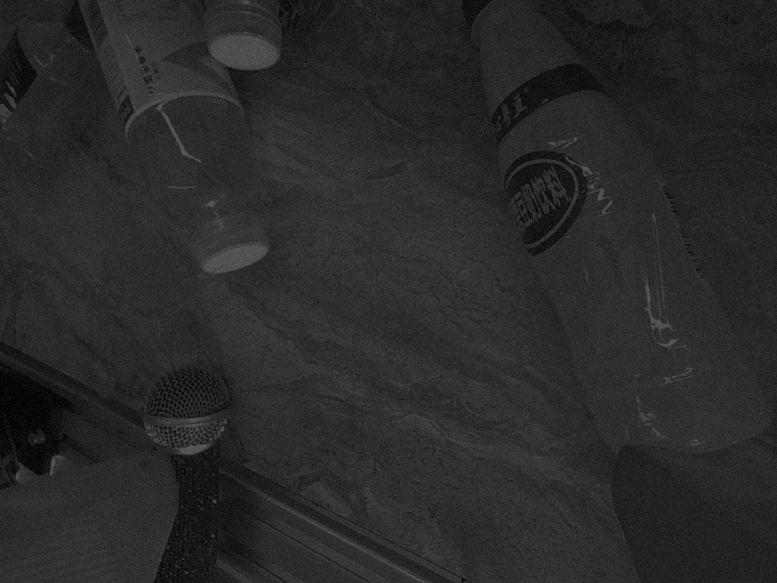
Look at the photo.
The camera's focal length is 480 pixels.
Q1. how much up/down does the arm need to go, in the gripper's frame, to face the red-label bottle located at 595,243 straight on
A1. Up: 2 centimetres

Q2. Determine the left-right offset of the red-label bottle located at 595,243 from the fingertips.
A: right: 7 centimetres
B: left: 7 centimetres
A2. A: right: 7 centimetres

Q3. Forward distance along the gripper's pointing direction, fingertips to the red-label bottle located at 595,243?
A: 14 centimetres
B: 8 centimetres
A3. B: 8 centimetres

